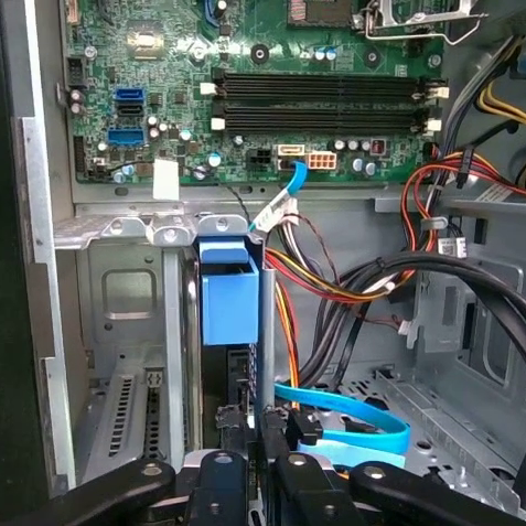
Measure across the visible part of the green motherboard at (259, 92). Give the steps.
Actual span ≈ 23.2 cm
Endpoints: (67, 92), (423, 92)
Apparent span = 423 − 67 = 356 px
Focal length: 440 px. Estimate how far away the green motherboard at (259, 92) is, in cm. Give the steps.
Distance from the camera = focal length × actual span ÷ apparent span = 440 × 23.2 ÷ 356 = 28.7 cm
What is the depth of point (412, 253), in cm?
26.5
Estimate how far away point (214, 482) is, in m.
0.100
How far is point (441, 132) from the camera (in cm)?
30.8
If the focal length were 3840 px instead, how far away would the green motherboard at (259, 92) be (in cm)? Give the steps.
Distance from the camera = focal length × actual span ÷ apparent span = 3840 × 23.2 ÷ 356 = 250.2 cm
